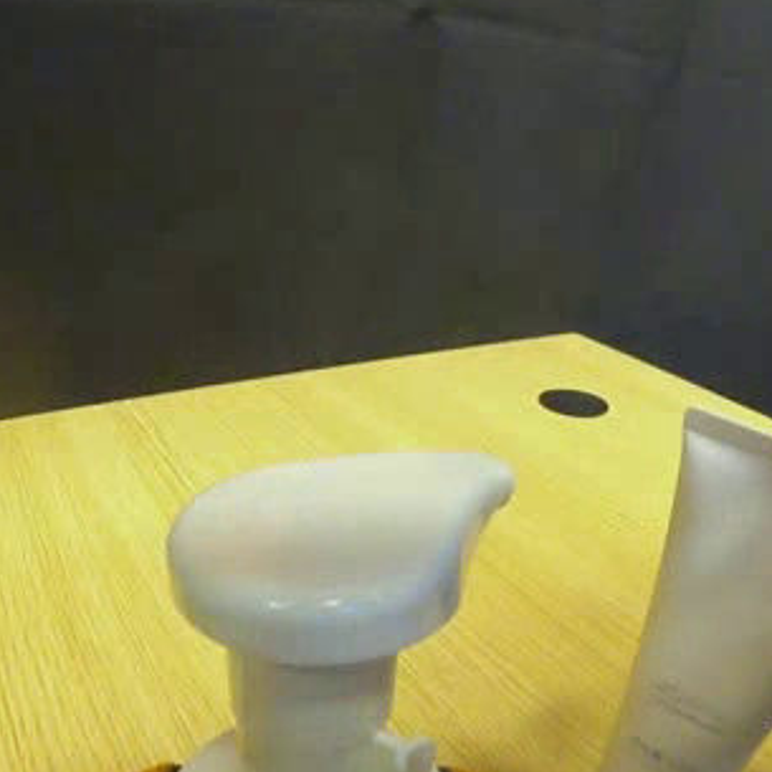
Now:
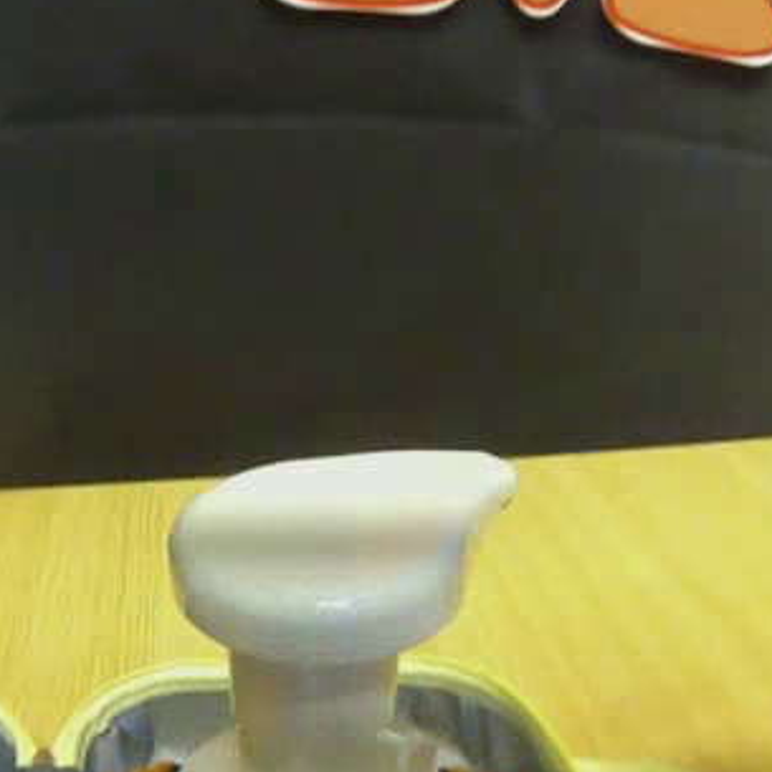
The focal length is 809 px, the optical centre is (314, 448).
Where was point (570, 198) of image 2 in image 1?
out of view
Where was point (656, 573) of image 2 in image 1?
[131, 534]
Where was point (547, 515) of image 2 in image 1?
[11, 478]
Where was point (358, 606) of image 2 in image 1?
moved
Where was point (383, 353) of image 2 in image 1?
out of view
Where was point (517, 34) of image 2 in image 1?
out of view
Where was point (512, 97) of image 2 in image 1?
out of view
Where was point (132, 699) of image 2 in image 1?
out of view
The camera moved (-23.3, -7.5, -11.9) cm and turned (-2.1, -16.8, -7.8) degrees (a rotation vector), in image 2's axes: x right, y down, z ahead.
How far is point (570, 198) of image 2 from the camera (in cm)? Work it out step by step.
In image 1: out of view, so can't triangulate
Estimated depth ≈ 54.4 cm
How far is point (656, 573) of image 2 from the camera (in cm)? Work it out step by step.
In image 1: (131, 534)
Lens distortion: too large to triangulate
Estimated depth ≈ 56.7 cm
